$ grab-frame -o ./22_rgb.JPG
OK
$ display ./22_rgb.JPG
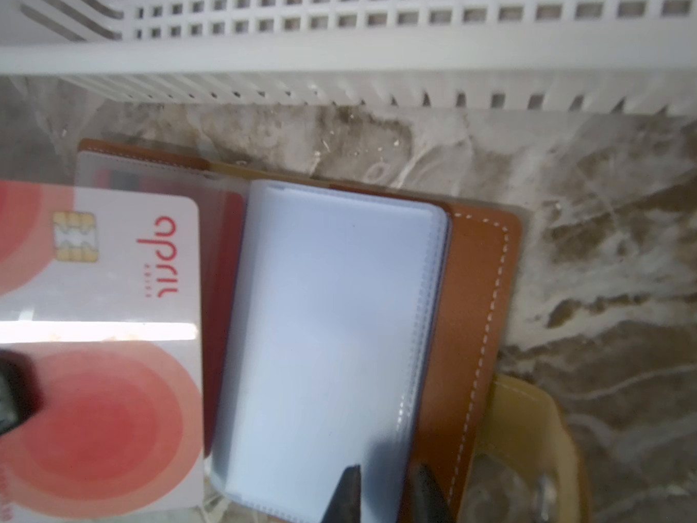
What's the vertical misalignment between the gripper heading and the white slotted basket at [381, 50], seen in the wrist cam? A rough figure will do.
10 centimetres up
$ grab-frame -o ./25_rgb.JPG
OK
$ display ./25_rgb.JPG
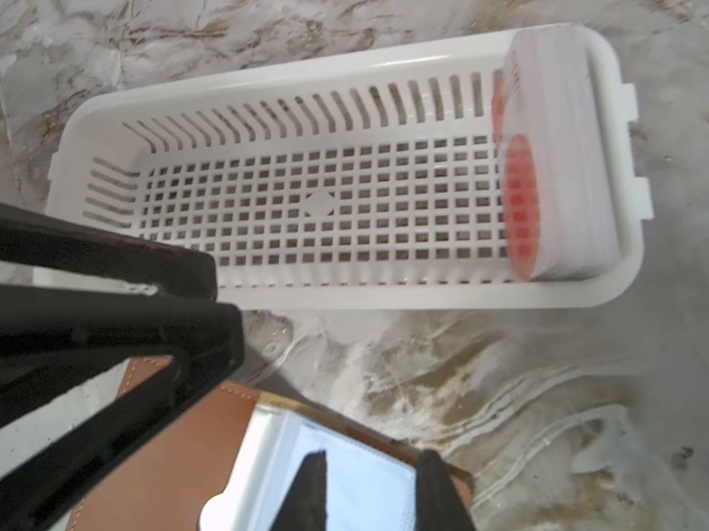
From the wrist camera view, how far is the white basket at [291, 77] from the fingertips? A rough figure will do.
17 centimetres
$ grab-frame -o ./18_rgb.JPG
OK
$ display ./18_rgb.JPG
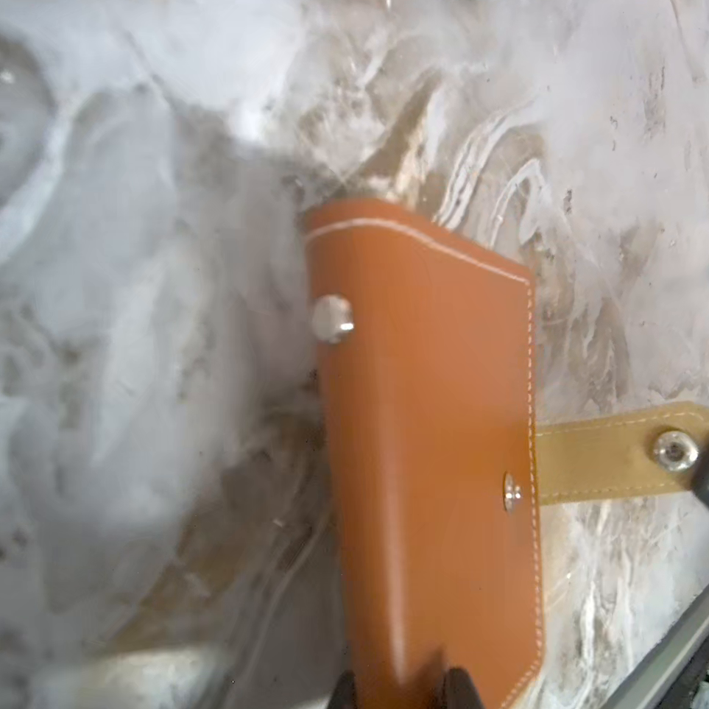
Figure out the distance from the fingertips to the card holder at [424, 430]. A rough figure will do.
5 centimetres
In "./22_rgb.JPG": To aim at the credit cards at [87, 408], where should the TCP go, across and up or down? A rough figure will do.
8 centimetres left / 2 centimetres up
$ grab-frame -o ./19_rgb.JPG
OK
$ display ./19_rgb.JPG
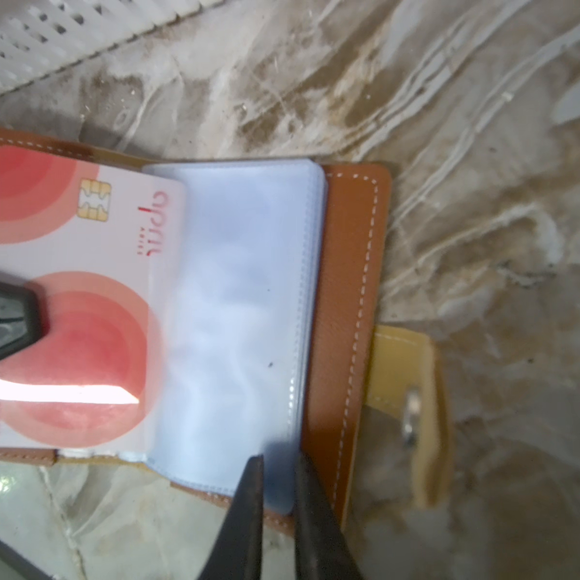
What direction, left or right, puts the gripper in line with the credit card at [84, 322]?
left
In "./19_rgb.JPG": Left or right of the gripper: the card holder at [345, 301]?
right
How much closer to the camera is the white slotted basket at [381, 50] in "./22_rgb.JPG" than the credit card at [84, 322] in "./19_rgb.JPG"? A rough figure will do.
4 centimetres
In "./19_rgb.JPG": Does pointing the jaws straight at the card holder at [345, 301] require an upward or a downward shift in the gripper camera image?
up
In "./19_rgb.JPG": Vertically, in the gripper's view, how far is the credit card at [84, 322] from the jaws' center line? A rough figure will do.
3 centimetres up
